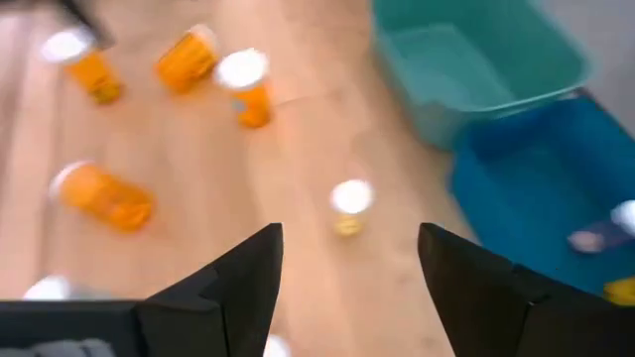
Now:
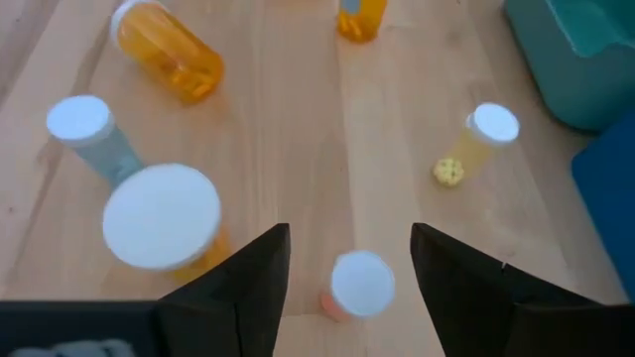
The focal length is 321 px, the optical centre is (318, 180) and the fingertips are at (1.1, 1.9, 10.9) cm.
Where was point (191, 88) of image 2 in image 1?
[132, 217]
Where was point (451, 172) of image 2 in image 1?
[350, 225]
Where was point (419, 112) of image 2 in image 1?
[317, 176]
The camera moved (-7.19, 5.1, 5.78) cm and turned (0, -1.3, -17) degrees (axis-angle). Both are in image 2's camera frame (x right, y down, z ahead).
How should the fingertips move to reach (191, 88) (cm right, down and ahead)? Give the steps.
In image 1: (132, 217)
Lens distortion: small
Corrected for the turn = (132, 217) rotated by (0, 1.3, 17) degrees = (139, 162)
Parallax in y = 162 − 88 = 74 px
Pixels from centre = 162 − 180 = -18 px
Depth = (focal length × move down − pixels from centre × move ahead) ÷ parallax = (321 × 5.1 − (-18) × 5.78) ÷ 74 = (1637.1 − (-104.04)) ÷ 74 = 1741.14 ÷ 74 = 23.5 cm
Right of the camera = (x − centre x) × depth ÷ focal length = (191 − 318) × 23.5 ÷ 321 = -9.3 cm
Down from the camera = (y − centre y) × depth ÷ focal length = (88 − 180) × 23.5 ÷ 321 = -6.7 cm
Offset = (right, down, depth) − fingertips = (-9.3, -6.7, 23.5) − (1.1, 1.9, 10.9) = (-10.4, -8.6, 12.6) cm
Would the fingertips close on that exact spot? no
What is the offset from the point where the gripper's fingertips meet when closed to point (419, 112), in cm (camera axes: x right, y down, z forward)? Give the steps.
In image 1: (317, 176)
Lens distortion: small
Corrected for the turn = (317, 176) rotated by (0, 1.3, 17) degrees = (325, 177)
Parallax in x = 325 − 419 = -94 px
Pixels from centre = 325 − 318 = 7 px
Depth = (focal length × move right − pixels from centre × move ahead) ÷ parallax = (321 × (-7.19) − 7 × 5.78) ÷ (-94) = (-2307.99 − 40.46) ÷ (-94) = -2348.45 ÷ (-94) = 25.0 cm
Right of the camera = (x − centre x) × depth ÷ focal length = (419 − 318) × 25.0 ÷ 321 = 7.9 cm
Down from the camera = (y − centre y) × depth ÷ focal length = (112 − 180) × 25.0 ÷ 321 = -5.3 cm
Offset = (right, down, depth) − fingertips = (7.9, -5.3, 25.0) − (1.1, 1.9, 10.9) = (6.8, -7.2, 14.1) cm
Would the fingertips close on that exact spot? no
